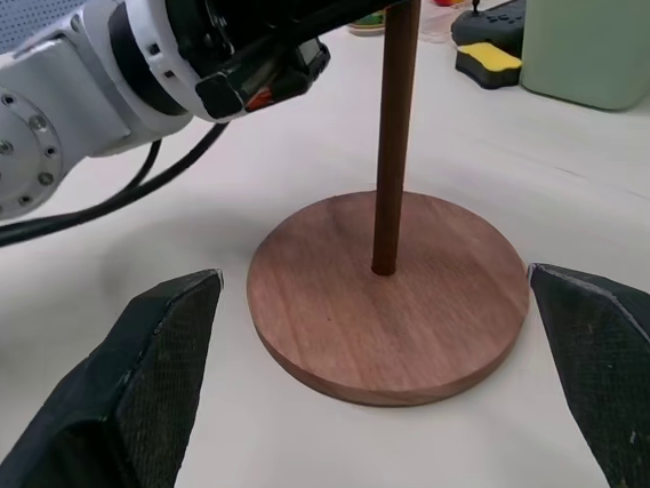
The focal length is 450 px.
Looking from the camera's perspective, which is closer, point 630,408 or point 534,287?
point 630,408

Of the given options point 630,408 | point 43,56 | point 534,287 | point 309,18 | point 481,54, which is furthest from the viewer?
point 481,54

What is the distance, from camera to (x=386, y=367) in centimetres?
18.3

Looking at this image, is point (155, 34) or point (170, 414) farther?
point (155, 34)

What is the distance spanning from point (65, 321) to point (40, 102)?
11.0cm

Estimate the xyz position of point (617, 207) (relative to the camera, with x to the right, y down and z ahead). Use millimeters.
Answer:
(173, -22, 261)

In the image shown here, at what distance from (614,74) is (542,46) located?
0.191 ft

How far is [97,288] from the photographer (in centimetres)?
24.2

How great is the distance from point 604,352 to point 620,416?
0.010 metres

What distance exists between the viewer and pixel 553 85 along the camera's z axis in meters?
0.360

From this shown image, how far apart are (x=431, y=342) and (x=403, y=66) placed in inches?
4.34

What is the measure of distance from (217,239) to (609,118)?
308 millimetres

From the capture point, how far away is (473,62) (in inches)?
15.94

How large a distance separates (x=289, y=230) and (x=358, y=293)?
0.060 m

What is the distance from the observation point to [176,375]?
0.249 feet

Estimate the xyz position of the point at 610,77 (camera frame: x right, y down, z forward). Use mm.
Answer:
(211, -123, 325)

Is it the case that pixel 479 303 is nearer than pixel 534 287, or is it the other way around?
pixel 534 287

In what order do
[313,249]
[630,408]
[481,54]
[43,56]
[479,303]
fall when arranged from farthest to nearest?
[481,54]
[313,249]
[479,303]
[43,56]
[630,408]

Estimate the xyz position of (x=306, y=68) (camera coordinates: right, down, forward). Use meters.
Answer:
(-0.007, -0.065, 0.166)

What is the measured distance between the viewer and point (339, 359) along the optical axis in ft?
0.616

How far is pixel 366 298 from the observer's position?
0.211 m

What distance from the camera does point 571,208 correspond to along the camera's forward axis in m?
0.262

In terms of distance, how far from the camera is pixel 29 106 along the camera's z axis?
171mm
